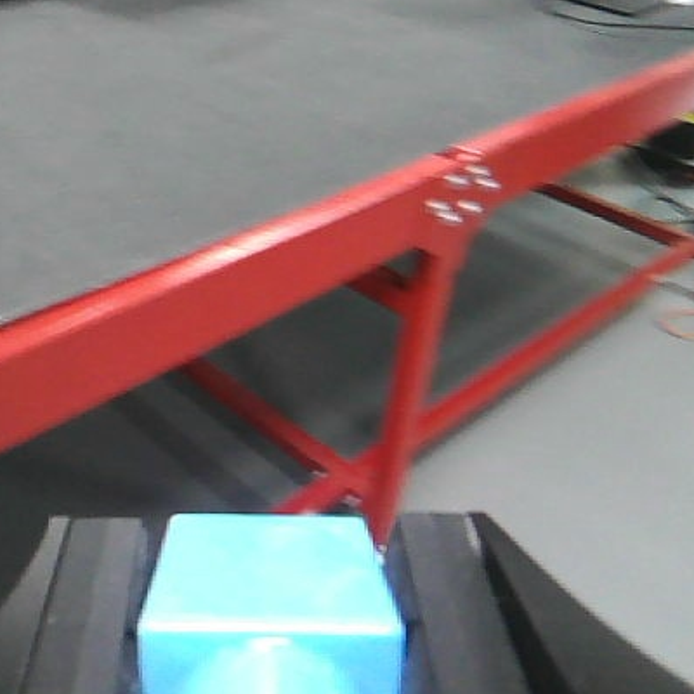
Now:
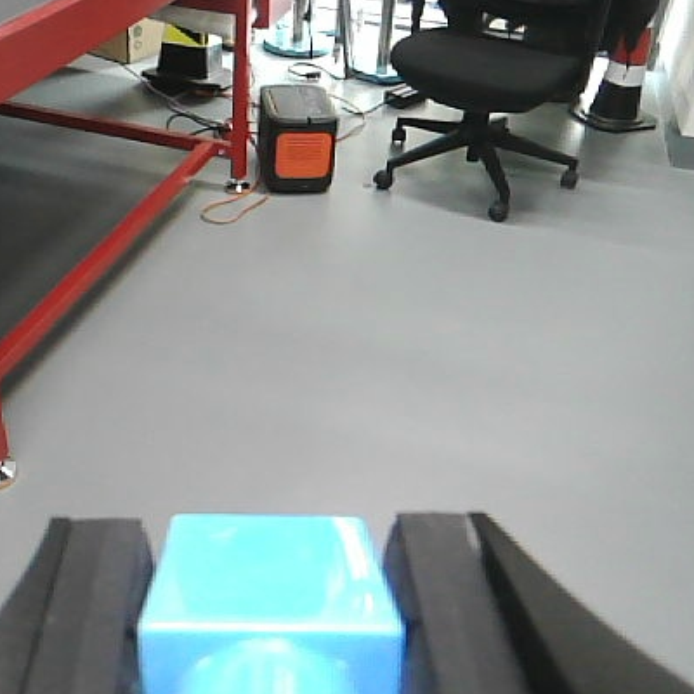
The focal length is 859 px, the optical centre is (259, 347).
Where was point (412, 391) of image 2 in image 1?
[621, 460]
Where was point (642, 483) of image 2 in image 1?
out of view
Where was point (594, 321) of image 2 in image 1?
out of view
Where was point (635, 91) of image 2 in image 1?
out of view
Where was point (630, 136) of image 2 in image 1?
out of view
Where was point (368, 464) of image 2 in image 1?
[563, 529]
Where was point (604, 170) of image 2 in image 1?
out of view
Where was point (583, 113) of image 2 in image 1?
out of view
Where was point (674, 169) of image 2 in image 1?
out of view
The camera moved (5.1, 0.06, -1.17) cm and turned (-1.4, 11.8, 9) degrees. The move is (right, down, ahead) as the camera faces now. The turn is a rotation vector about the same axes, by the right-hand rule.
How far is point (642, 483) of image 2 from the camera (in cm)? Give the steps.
Same point in image 1: out of view, so can't triangulate
Depth ~ 169.5 cm
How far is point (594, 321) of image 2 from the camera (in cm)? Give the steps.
Same point in image 1: out of view, so can't triangulate
Depth ~ 213.2 cm
